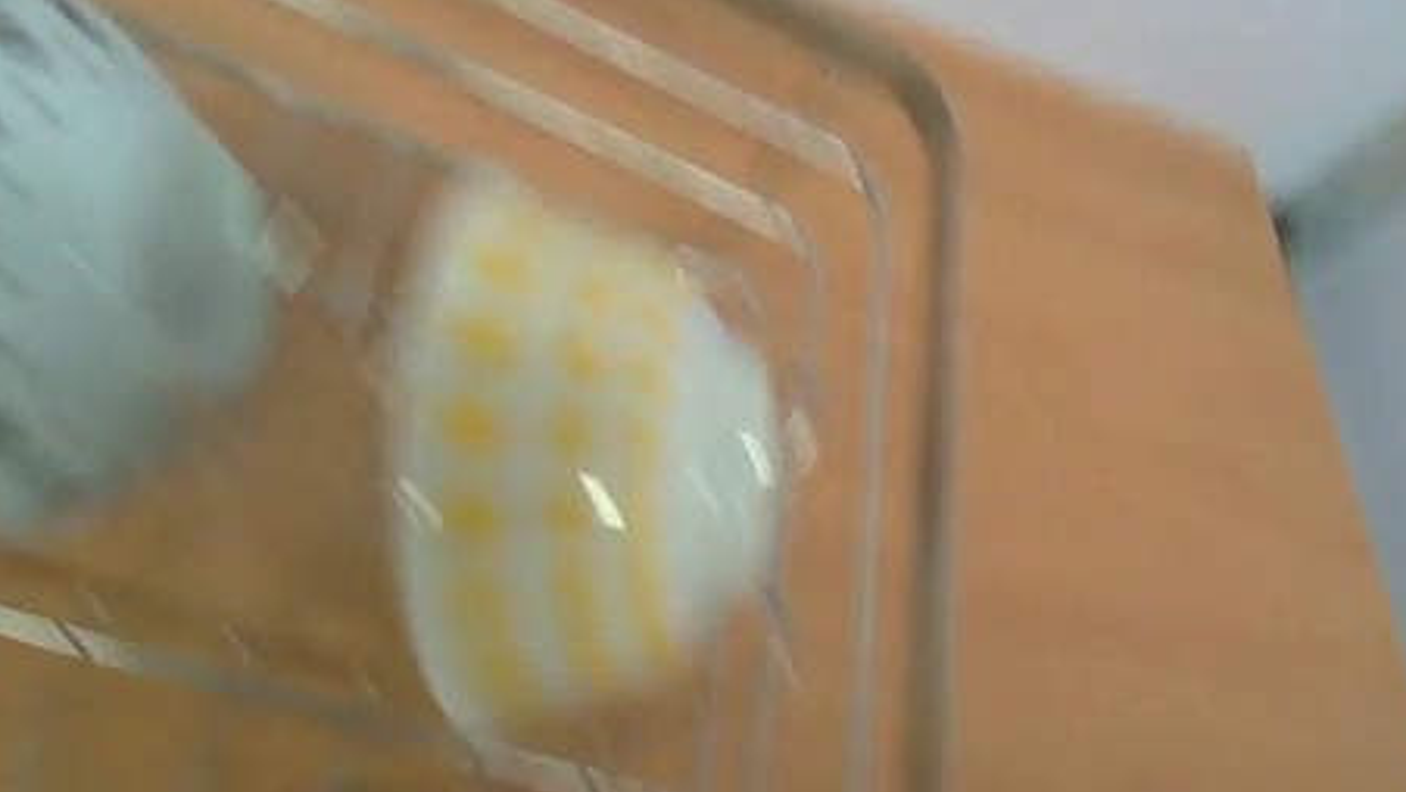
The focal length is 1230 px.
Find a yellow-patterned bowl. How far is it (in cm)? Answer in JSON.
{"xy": [584, 419], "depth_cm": 22.3}
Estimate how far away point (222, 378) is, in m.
0.234
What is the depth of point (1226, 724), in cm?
44.8
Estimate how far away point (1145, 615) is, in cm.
45.1
